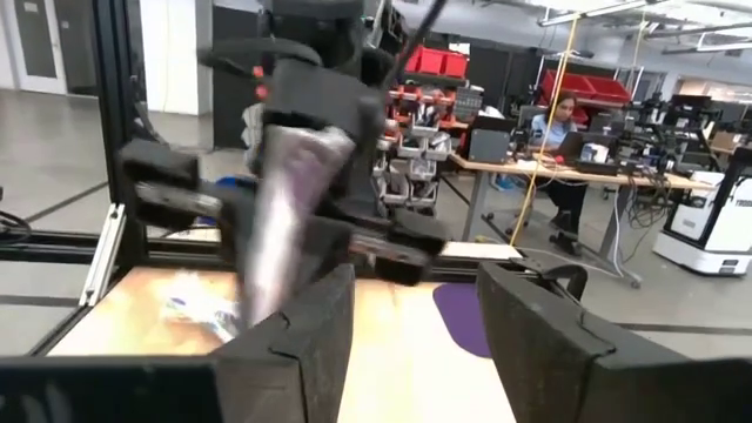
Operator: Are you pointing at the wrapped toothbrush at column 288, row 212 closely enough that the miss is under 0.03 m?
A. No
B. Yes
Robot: A.
